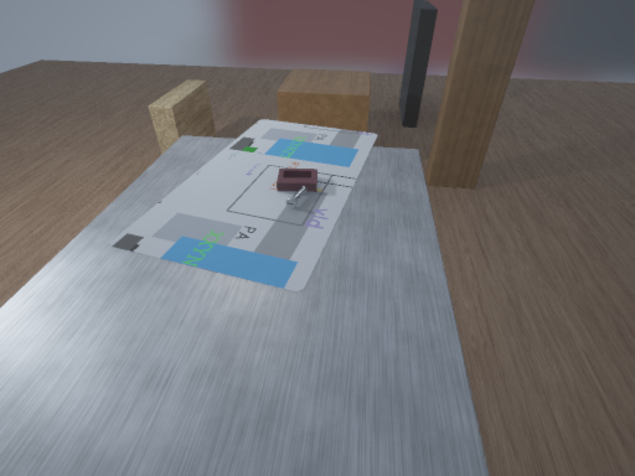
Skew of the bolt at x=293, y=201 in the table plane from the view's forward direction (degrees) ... 25 deg
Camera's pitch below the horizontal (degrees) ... 39 deg
